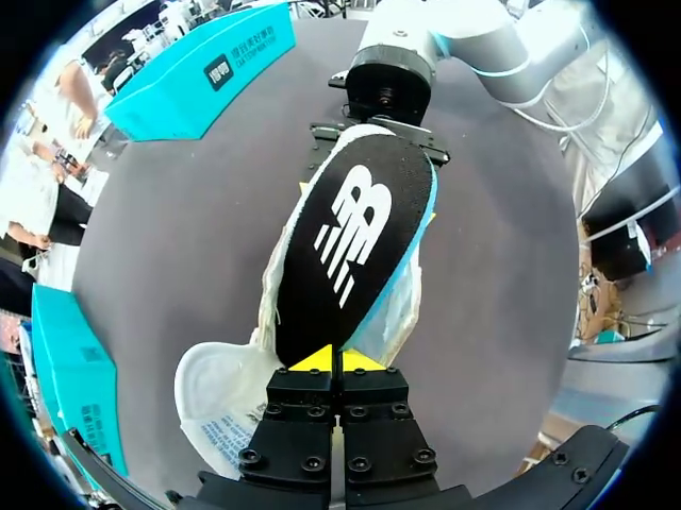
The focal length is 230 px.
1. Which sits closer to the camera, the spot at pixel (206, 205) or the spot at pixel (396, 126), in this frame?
the spot at pixel (396, 126)
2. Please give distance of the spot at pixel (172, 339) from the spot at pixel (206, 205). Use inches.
about 7 in
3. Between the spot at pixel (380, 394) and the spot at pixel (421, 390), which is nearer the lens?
the spot at pixel (380, 394)
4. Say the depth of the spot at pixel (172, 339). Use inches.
about 8 in
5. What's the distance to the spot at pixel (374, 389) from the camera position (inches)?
about 3 in
